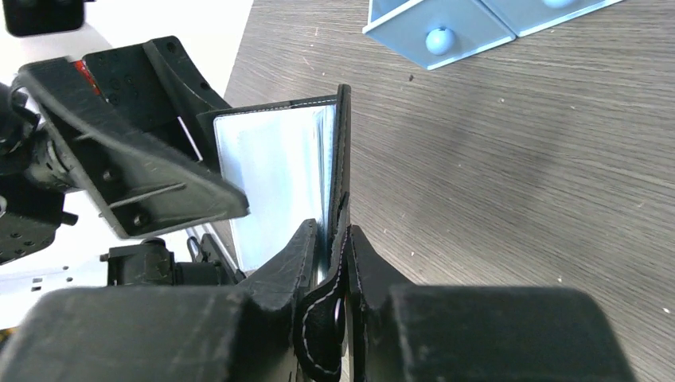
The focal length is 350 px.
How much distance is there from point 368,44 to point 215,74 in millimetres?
420

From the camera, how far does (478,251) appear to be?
23.4 centimetres

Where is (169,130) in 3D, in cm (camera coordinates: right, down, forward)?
(-11.2, -4.0, 22.4)

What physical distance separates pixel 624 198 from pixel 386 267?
0.163 metres

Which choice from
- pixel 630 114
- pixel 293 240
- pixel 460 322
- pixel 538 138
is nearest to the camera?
pixel 460 322

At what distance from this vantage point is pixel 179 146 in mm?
229

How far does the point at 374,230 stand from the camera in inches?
12.15

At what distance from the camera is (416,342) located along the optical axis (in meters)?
0.033

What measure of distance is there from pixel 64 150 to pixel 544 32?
0.290m

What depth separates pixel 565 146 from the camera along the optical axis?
8.03 inches

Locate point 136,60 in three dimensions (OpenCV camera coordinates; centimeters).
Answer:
(-12.6, -8.2, 21.1)

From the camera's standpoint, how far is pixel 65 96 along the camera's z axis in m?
0.163

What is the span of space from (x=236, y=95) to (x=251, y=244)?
451 mm

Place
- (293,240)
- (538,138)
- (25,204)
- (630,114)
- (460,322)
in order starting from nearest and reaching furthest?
(460,322) → (293,240) → (630,114) → (538,138) → (25,204)

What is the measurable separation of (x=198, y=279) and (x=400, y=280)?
451 mm

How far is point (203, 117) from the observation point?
21.5cm

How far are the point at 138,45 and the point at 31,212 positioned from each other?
0.501 feet

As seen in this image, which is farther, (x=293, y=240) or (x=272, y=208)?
(x=272, y=208)

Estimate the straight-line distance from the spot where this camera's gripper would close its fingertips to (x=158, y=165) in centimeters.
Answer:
9.8

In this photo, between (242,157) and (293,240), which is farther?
(242,157)

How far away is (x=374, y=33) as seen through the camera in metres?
0.241

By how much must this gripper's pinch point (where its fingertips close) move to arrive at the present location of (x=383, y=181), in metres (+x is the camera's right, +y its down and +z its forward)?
(0.042, -0.027, 0.160)

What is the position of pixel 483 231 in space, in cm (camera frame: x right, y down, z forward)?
(9.8, 2.7, 23.4)

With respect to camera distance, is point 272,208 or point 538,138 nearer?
point 272,208

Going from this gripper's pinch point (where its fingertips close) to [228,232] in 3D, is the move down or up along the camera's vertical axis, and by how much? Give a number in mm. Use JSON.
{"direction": "down", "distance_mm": 47}

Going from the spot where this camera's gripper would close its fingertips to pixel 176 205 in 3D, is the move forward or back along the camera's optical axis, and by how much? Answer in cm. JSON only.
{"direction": "forward", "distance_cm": 3.8}

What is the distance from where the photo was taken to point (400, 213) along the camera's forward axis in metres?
0.289
